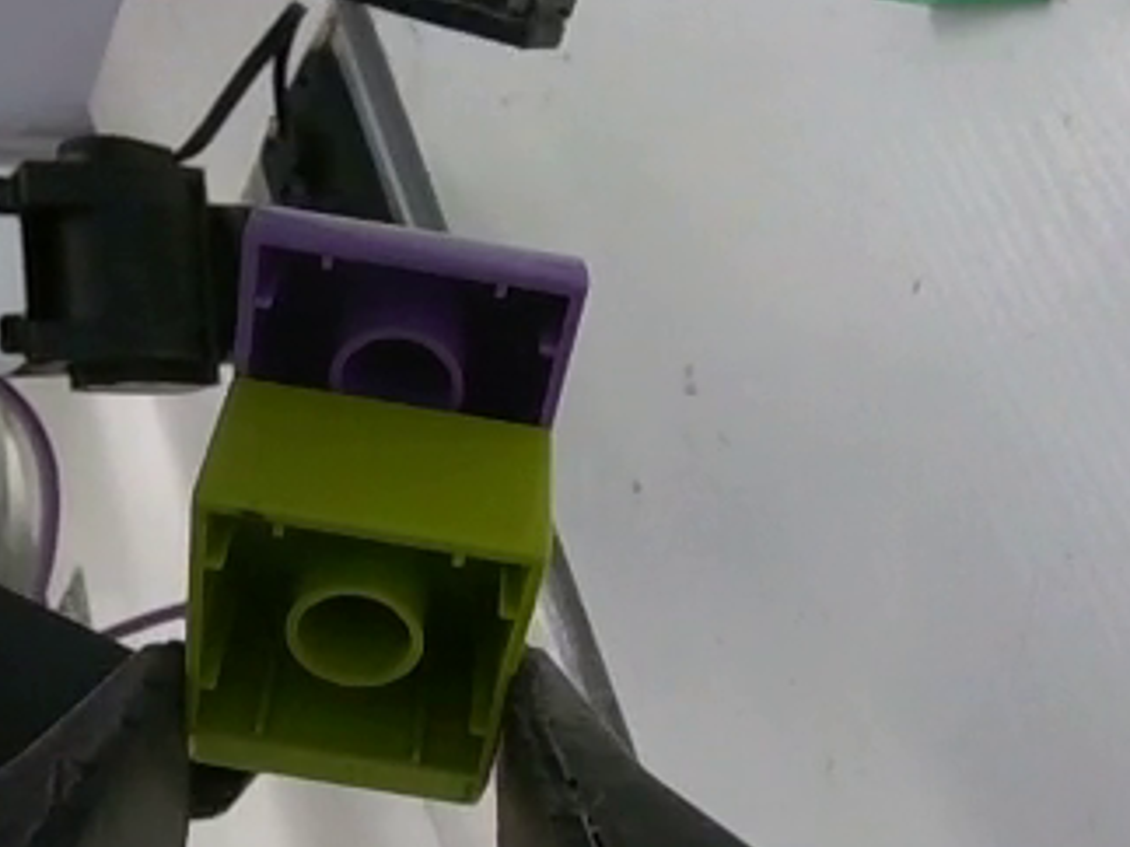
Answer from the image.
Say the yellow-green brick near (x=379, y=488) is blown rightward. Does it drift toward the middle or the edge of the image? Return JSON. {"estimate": "the middle"}
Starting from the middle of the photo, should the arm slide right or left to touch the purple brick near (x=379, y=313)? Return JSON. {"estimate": "left"}
